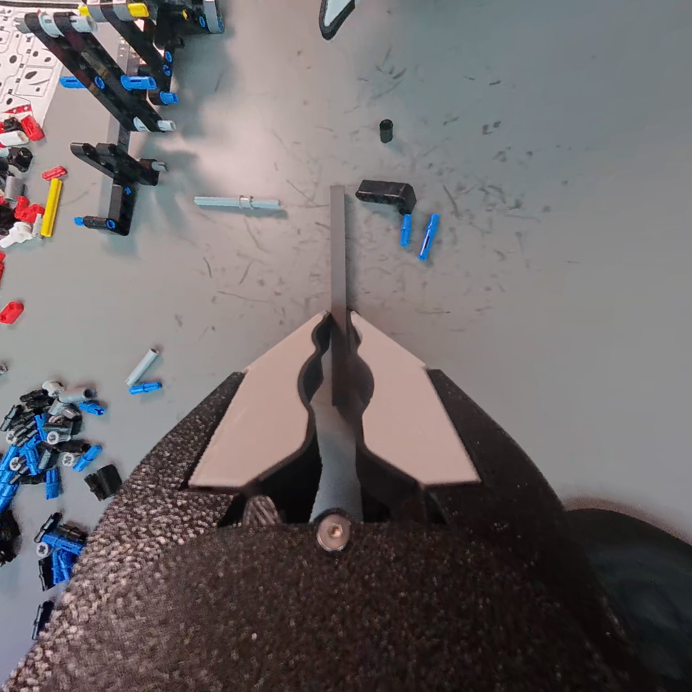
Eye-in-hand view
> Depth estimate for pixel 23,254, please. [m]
0.193 m.
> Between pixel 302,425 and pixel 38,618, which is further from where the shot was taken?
Pixel 38,618.
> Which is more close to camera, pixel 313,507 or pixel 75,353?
Pixel 313,507.
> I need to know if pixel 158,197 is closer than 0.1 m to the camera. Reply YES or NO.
NO.
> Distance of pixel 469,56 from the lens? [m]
0.163 m.
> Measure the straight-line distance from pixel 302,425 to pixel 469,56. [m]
0.219 m.
